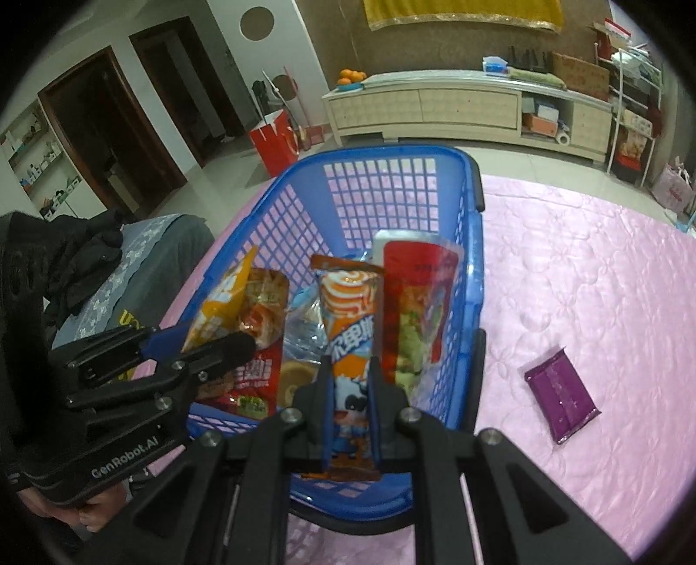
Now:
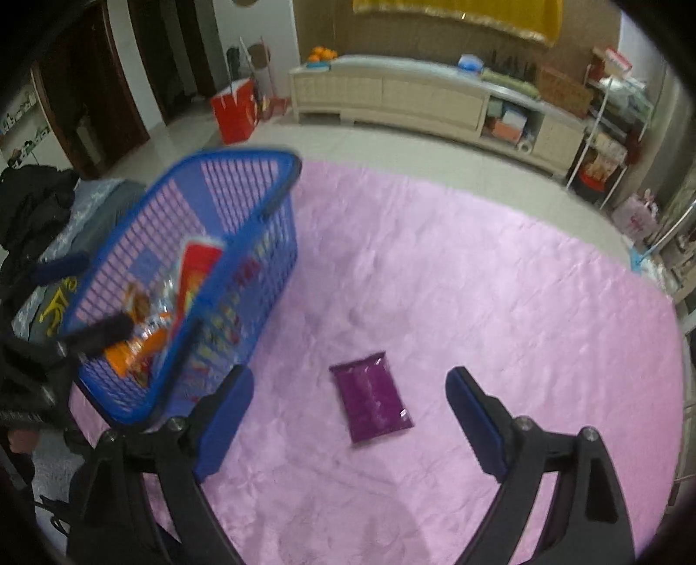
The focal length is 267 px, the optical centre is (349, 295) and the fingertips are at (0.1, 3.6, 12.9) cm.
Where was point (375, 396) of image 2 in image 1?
[567, 393]
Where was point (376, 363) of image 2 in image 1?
[558, 360]
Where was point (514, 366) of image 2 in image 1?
[648, 342]
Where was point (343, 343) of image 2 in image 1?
[525, 347]
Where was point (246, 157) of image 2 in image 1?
[378, 155]
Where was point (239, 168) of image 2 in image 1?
[371, 169]
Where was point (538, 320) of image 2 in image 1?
[653, 298]
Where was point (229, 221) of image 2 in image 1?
[356, 233]
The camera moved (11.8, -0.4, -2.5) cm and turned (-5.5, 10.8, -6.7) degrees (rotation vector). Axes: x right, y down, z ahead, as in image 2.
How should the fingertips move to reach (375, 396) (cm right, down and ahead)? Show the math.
In image 1: (567, 393)
Lens distortion: too large to triangulate
Depth by eye ≈ 22.1 cm
Right of the camera ≈ 2.3 cm
Down from the camera ≈ 8.9 cm
From the fingertips = (right, down, depth) - fingertips = (2.3, 8.9, 22.1) - (0.1, 3.6, 12.9) = (2.2, 5.3, 9.2) cm
Between the fingers? no
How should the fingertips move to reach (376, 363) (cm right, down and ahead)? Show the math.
In image 1: (558, 360)
Lens distortion: too large to triangulate
Depth by eye ≈ 23.4 cm
Right of the camera ≈ 2.5 cm
Down from the camera ≈ 6.1 cm
From the fingertips = (right, down, depth) - fingertips = (2.5, 6.1, 23.4) - (0.1, 3.6, 12.9) = (2.4, 2.5, 10.5) cm
Between the fingers? no
